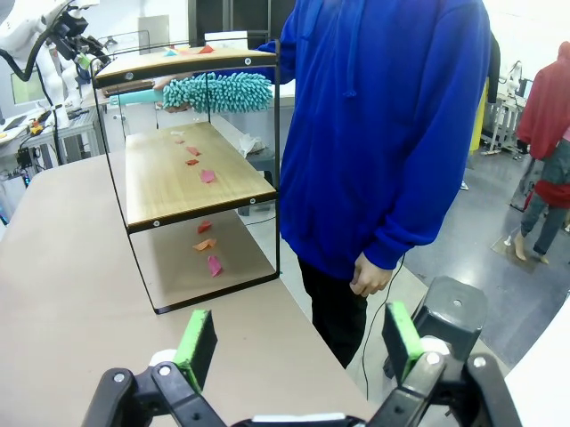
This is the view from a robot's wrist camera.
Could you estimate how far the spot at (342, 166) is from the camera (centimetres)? About 59.1 centimetres.
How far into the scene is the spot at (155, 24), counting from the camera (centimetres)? Roughly 496.4 centimetres.
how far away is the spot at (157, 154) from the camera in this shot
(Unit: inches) The camera is 21.6 inches from the spot at (157, 154).
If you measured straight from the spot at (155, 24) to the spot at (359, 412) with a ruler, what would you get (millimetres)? 6635 millimetres
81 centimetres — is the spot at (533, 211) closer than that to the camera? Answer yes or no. no
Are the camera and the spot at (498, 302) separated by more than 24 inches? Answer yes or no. yes
